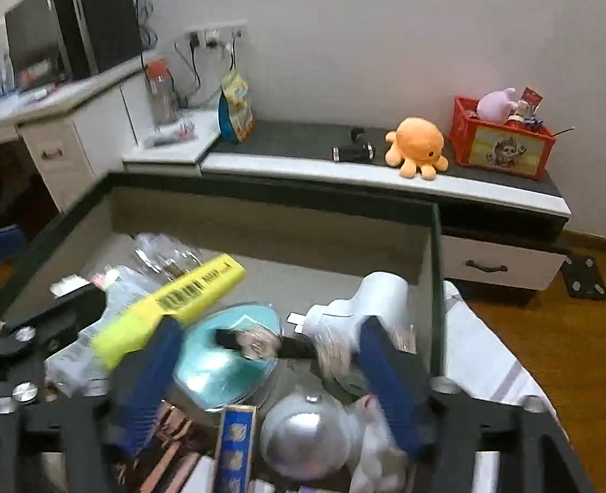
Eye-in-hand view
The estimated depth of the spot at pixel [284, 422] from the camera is 12.8 cm.
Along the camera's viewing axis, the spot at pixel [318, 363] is 15.1 cm out.
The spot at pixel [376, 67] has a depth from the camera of 99.8 cm.
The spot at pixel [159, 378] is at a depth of 8.9 cm.
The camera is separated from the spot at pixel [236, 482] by 10.8 cm.
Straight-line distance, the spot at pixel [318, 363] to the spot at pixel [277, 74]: 114.6 cm.
